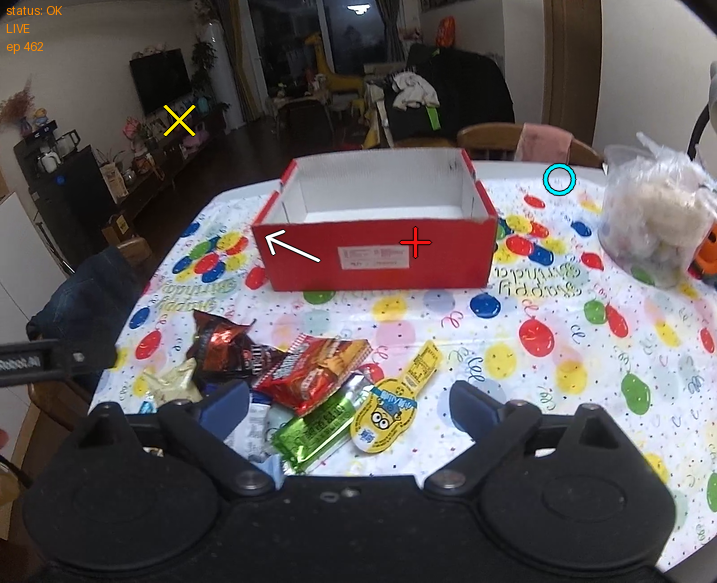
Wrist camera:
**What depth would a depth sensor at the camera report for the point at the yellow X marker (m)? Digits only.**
3.090

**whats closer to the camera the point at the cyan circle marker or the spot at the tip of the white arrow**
spot at the tip of the white arrow

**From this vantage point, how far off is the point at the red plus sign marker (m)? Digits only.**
0.358

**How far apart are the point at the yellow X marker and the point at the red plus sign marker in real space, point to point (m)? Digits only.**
4.019

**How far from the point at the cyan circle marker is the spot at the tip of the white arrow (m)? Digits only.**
0.575

